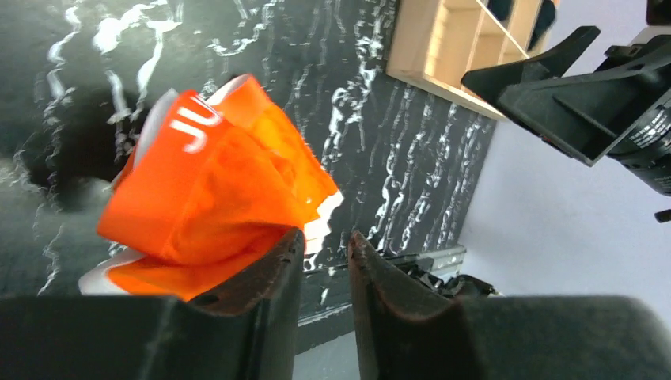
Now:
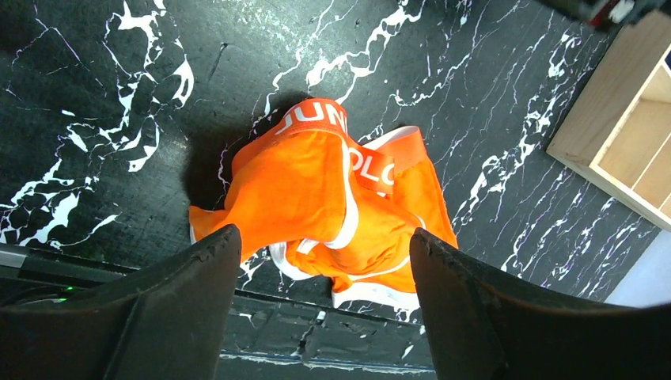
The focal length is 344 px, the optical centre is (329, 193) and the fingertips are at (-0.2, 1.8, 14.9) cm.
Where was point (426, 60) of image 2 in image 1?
[236, 1]
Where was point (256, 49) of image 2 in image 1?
[6, 17]
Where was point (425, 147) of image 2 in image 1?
[267, 94]
